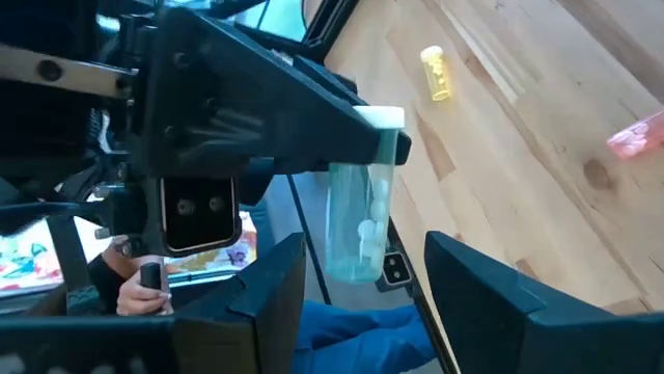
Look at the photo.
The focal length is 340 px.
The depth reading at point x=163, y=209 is 13.2 cm.
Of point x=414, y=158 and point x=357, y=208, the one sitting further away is point x=414, y=158.
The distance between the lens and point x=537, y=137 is 33.8 cm.
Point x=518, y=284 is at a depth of 7.0 cm.
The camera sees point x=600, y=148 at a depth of 29.6 cm.
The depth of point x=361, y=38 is 56.3 cm.
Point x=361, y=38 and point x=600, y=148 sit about 39.3 cm from each other.
